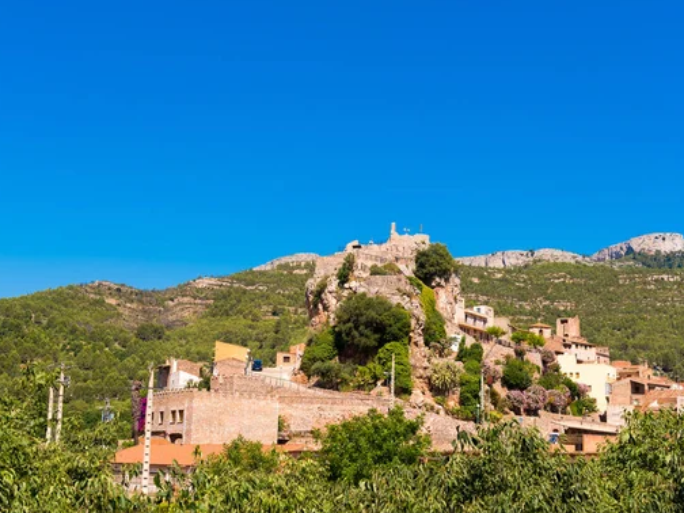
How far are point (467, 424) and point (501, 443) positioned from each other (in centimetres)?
3799

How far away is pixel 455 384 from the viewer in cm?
6434

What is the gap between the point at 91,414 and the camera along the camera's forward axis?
3106 inches

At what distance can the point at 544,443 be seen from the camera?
68.6 ft

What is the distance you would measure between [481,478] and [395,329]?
140 ft

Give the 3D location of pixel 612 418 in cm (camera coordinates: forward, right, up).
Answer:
(7206, 2042, -1224)

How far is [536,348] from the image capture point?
78364mm

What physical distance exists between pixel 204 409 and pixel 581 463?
3137 cm

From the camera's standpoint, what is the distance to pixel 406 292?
2680 inches

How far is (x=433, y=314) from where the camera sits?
7029cm

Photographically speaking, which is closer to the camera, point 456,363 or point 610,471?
point 610,471

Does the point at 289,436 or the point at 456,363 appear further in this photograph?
the point at 456,363

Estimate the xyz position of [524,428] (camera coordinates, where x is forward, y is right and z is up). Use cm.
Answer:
(2210, 422, -397)

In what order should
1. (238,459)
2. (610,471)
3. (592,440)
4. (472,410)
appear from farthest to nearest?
(472,410)
(592,440)
(238,459)
(610,471)

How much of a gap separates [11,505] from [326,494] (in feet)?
39.0

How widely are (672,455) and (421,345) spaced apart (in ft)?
160

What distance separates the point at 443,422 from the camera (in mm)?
56334

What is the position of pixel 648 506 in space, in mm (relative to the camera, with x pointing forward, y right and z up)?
(18254, 5851, -4789)

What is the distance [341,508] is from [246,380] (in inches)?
1244

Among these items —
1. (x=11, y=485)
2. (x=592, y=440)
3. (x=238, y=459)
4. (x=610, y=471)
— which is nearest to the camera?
(x=11, y=485)

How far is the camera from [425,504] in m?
20.2

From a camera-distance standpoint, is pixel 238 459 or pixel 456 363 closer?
pixel 238 459

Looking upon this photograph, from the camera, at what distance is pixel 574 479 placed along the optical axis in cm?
1963
